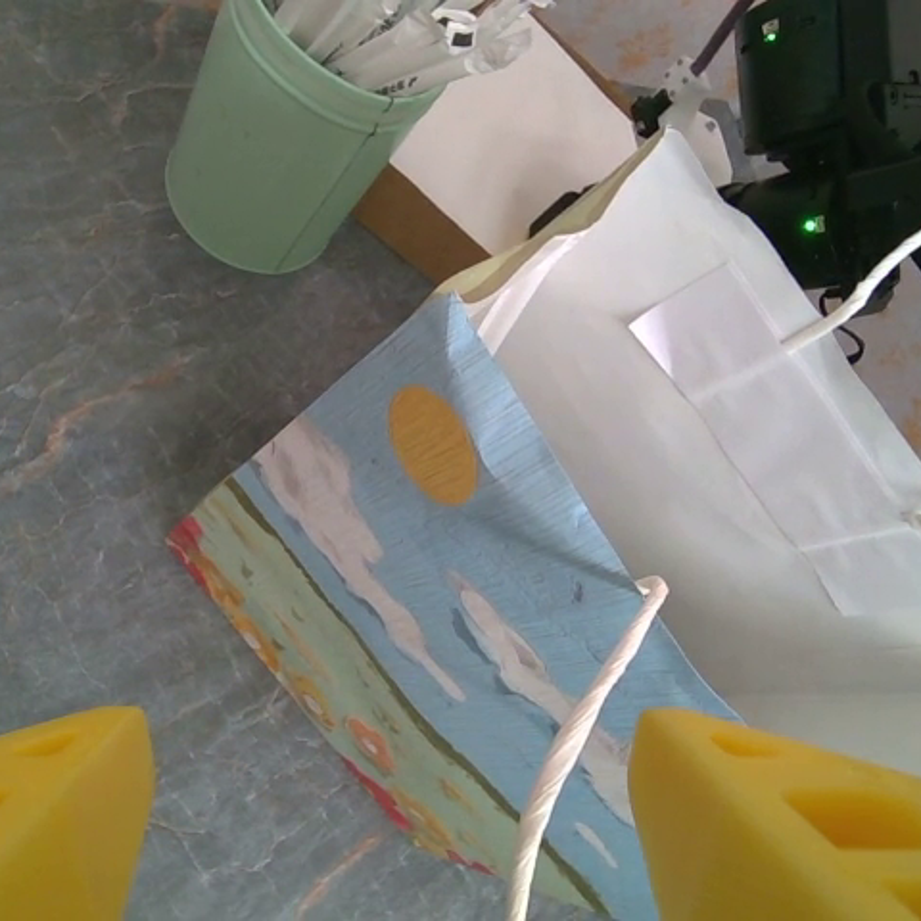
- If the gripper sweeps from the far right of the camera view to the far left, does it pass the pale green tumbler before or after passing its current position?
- After.
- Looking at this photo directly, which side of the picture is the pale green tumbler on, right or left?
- Left.
